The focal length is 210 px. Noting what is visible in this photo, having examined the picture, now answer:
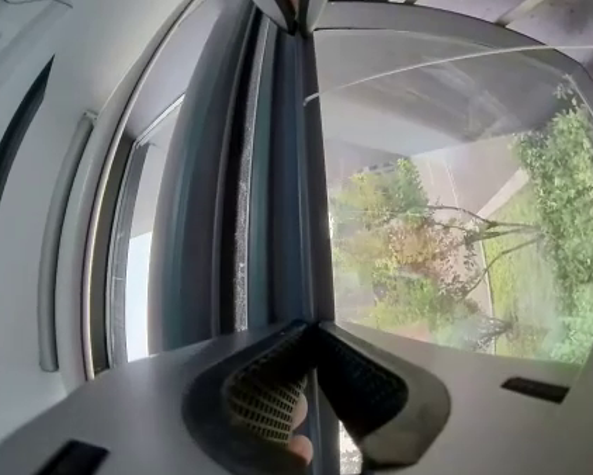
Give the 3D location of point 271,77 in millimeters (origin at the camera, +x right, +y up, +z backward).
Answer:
(-21, 122, -138)

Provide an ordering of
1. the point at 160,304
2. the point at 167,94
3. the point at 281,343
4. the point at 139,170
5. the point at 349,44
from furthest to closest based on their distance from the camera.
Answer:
the point at 139,170 > the point at 167,94 > the point at 349,44 > the point at 160,304 > the point at 281,343

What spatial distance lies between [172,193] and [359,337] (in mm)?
131

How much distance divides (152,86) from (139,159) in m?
0.29

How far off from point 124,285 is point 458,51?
3.319ft

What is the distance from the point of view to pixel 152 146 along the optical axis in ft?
2.06

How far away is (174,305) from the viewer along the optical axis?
117mm

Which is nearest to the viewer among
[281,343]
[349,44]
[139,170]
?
[281,343]

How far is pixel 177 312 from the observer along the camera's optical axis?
0.12 meters

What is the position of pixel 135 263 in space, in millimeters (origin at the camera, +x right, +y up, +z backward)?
(-452, -81, -536)

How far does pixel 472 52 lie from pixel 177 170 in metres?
0.57

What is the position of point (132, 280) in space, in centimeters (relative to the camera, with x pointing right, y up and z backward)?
(-45.9, -12.8, -53.1)

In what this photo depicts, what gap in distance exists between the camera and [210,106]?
0.13 metres

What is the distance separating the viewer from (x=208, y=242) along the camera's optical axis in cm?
12.4

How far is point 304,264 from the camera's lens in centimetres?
11.7

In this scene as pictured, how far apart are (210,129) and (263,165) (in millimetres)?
47

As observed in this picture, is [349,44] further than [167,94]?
No

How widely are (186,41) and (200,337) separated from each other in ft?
1.72

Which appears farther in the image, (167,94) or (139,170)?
(139,170)

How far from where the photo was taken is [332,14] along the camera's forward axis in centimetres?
24.8

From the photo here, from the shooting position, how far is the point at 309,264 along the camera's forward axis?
117mm

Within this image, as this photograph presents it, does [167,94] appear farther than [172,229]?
Yes

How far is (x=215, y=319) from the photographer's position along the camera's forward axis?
12.0cm
